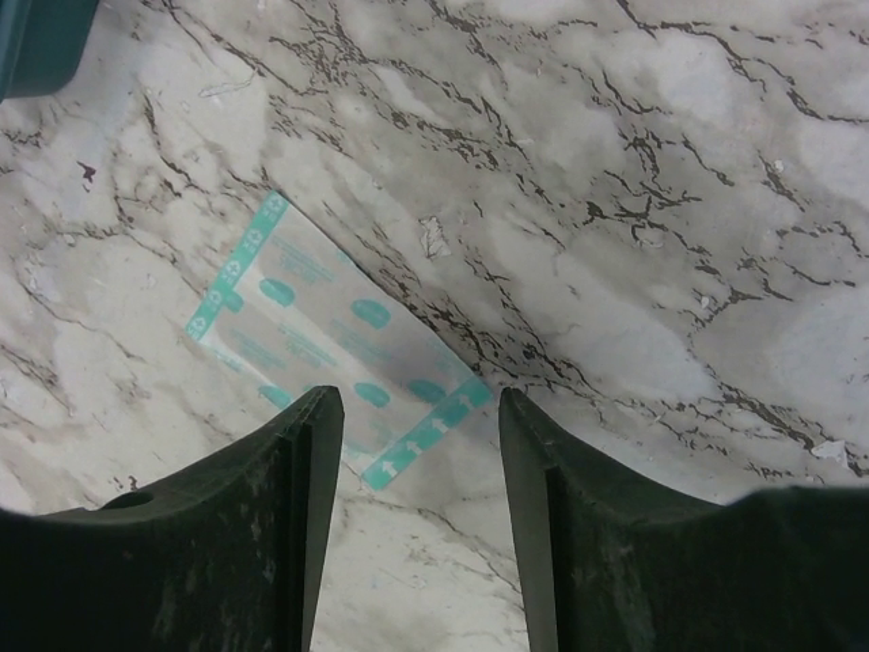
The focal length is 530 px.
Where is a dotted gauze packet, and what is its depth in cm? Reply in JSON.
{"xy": [291, 313], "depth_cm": 17.1}
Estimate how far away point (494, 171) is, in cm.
13.5
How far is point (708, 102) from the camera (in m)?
0.117
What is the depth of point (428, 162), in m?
0.139
